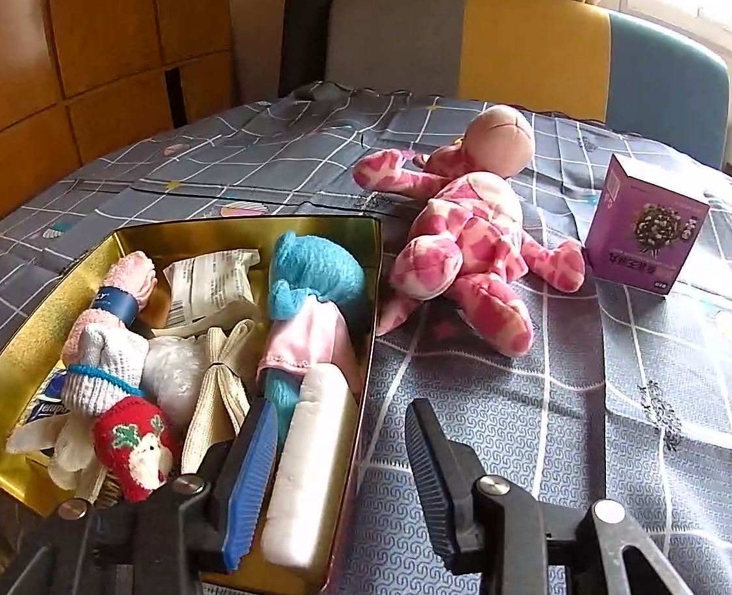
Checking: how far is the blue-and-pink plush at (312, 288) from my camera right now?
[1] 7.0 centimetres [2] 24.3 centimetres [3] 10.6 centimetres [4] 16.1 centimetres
[2] 24.3 centimetres

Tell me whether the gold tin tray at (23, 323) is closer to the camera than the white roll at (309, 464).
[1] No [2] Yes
[1] No

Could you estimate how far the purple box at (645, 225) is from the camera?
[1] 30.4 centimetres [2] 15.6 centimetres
[1] 30.4 centimetres

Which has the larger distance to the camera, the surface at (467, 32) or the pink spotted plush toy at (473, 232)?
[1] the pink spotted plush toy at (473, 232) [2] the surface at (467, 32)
[2] the surface at (467, 32)

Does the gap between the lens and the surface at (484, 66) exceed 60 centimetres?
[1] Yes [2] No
[1] Yes

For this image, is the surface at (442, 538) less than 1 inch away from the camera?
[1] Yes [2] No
[2] No

